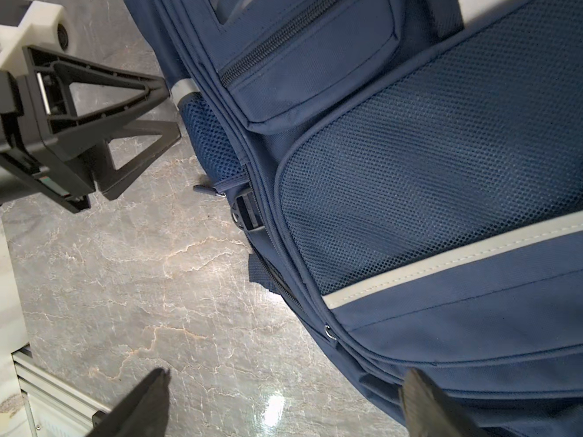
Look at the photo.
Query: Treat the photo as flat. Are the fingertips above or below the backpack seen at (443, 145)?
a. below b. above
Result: a.
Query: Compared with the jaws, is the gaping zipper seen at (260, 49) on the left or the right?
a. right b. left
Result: b.
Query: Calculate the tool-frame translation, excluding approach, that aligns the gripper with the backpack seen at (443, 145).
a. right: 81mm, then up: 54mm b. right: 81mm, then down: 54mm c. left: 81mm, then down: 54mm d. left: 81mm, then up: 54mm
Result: a.
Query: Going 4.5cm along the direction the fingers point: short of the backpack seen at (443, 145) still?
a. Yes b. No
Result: a.
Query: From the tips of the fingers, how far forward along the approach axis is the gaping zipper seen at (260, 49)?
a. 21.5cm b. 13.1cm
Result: b.
